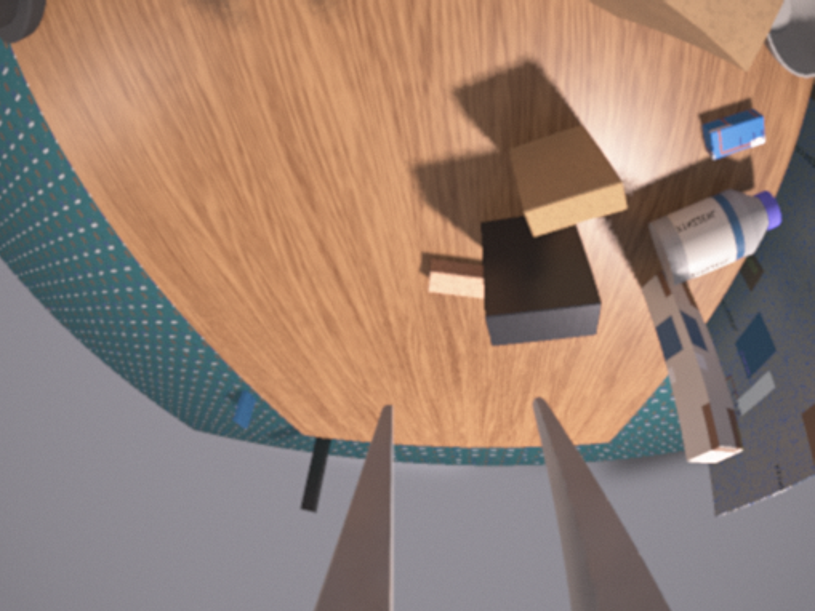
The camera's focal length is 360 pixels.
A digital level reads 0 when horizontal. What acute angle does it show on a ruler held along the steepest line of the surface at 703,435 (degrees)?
90
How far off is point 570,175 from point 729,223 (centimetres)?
14.4
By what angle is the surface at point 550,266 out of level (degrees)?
90
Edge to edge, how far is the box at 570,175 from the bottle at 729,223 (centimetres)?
7.7
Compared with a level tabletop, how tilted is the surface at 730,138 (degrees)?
0
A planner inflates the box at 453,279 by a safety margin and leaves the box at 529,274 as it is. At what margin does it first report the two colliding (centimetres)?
1.5
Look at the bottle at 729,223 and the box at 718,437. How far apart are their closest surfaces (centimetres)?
2.5
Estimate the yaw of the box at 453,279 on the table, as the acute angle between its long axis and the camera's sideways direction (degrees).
3
